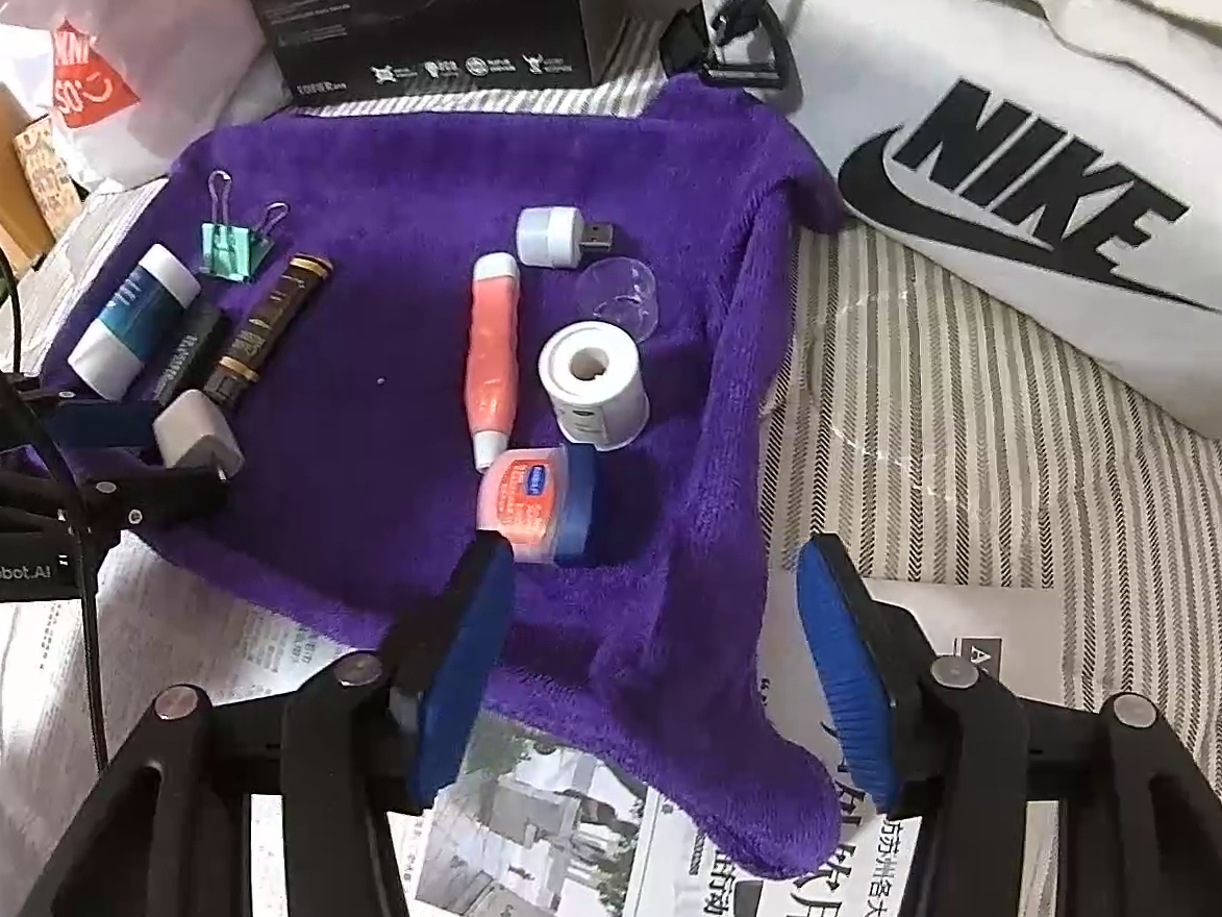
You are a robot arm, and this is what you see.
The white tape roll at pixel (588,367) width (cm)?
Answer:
2.6 centimetres.
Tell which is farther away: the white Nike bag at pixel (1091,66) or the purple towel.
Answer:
The purple towel.
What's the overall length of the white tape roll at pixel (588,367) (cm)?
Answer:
4.0 centimetres.
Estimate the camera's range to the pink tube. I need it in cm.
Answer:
20.6 centimetres.
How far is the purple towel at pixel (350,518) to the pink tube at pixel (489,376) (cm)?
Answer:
6.9 centimetres.
